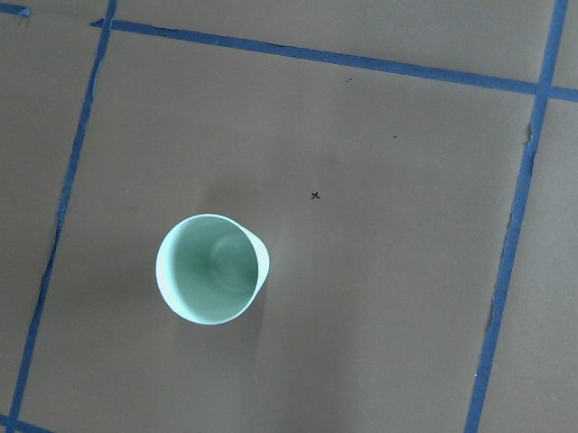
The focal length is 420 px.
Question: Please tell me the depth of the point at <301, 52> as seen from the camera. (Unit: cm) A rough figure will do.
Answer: 37 cm.

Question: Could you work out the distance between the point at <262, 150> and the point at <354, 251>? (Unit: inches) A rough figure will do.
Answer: roughly 5 in

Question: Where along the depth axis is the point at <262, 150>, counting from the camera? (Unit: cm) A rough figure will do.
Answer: About 38 cm from the camera.

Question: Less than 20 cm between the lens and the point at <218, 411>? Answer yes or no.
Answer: No

